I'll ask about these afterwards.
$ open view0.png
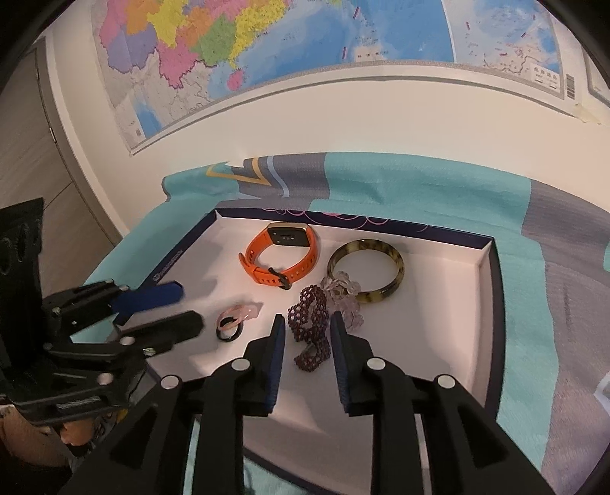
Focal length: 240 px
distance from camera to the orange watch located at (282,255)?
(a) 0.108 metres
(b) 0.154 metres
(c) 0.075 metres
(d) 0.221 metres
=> d
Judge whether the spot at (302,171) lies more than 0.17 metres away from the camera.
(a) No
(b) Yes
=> b
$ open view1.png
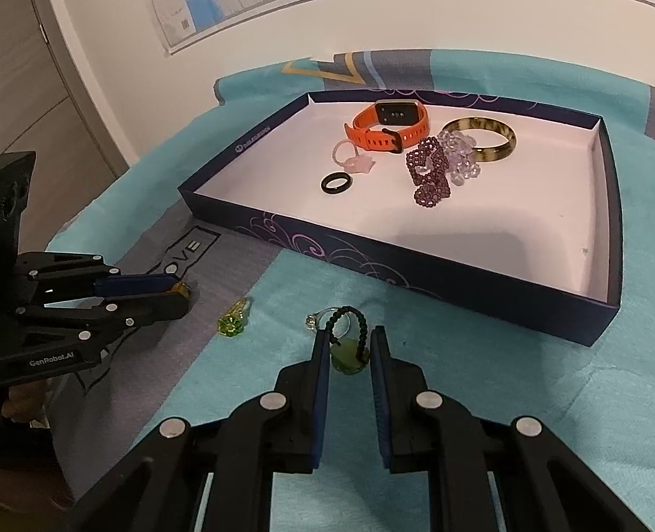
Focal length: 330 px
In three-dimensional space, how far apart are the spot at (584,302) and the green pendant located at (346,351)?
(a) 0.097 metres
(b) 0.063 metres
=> a
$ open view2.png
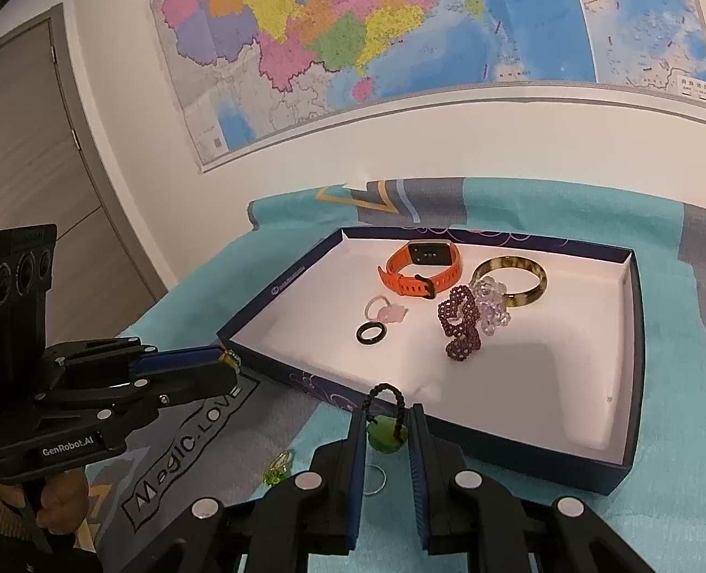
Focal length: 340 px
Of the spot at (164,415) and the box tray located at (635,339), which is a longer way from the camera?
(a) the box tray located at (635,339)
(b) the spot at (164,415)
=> b
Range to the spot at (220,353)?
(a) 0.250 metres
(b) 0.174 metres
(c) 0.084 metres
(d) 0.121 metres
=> b
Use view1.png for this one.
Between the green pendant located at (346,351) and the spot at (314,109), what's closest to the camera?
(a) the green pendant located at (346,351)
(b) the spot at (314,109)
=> a
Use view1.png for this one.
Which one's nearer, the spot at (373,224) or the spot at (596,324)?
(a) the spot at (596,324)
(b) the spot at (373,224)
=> a
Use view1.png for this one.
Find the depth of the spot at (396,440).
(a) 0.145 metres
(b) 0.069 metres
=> b
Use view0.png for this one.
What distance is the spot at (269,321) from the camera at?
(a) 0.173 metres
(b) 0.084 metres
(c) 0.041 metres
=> a
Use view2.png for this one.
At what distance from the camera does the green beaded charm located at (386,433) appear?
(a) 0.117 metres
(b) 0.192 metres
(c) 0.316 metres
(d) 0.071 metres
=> a
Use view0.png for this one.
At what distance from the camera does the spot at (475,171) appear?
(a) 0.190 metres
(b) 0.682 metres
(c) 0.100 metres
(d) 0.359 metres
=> a
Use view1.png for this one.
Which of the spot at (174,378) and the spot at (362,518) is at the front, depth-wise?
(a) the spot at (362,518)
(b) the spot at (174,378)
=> a
